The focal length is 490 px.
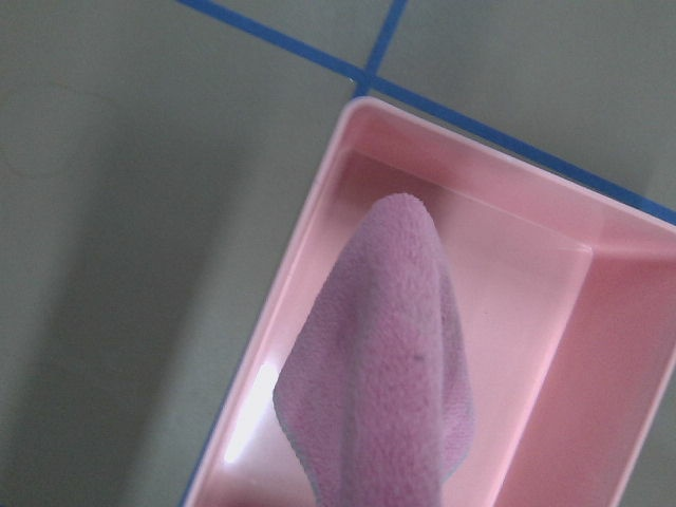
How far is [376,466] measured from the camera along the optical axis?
0.116 meters

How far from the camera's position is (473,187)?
34.9 centimetres

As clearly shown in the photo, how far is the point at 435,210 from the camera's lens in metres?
0.375

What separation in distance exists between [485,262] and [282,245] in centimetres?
15.8

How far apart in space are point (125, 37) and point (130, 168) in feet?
0.303

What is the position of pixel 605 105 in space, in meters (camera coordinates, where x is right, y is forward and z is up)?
(0.210, 0.385, 0.116)

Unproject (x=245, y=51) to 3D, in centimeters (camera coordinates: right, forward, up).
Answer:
(-6.8, 35.5, 14.6)

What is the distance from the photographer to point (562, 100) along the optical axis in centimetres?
38.1

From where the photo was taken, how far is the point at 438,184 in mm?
372

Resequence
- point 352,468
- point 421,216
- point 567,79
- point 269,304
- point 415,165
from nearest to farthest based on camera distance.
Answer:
point 352,468, point 421,216, point 269,304, point 415,165, point 567,79

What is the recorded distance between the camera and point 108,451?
36.0cm

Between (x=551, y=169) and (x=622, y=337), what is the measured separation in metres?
0.136

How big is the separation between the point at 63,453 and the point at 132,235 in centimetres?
16.9

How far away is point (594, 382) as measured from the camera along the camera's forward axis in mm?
346

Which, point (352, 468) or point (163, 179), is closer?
point (352, 468)

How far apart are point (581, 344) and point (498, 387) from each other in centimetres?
7.1

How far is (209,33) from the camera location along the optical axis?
0.352 m

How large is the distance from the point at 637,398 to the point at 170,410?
1.053 ft

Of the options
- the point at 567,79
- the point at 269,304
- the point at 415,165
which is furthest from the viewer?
the point at 567,79

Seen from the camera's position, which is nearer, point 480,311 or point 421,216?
point 421,216

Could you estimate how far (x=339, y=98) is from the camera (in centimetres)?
36.3

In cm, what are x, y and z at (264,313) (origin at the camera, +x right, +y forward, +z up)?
(-4.1, 26.8, -3.4)

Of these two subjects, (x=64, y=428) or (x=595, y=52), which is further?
(x=595, y=52)
